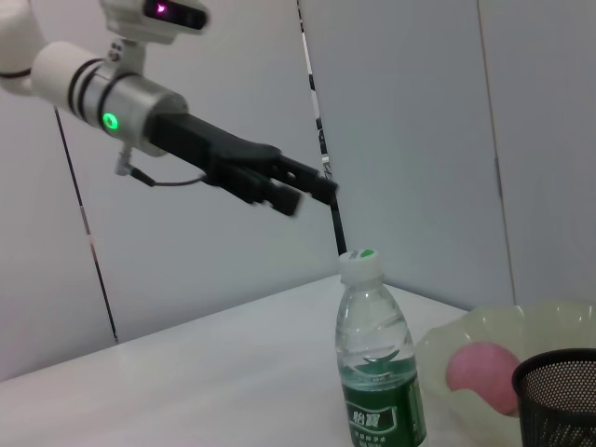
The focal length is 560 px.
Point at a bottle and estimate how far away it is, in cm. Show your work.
Position in the image: (373, 339)
Edge pixels: (337, 356), (413, 345)
Span in pixels = sqrt((413 - 337)^2 + (356 - 345)^2) = 77 px
Real span: about 5.7 cm
Depth = focal length * real span / span in pixels = 560 * 5.7 / 77 = 41.5 cm
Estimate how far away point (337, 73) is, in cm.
89.7
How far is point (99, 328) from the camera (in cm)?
88.2
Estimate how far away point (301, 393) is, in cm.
60.8
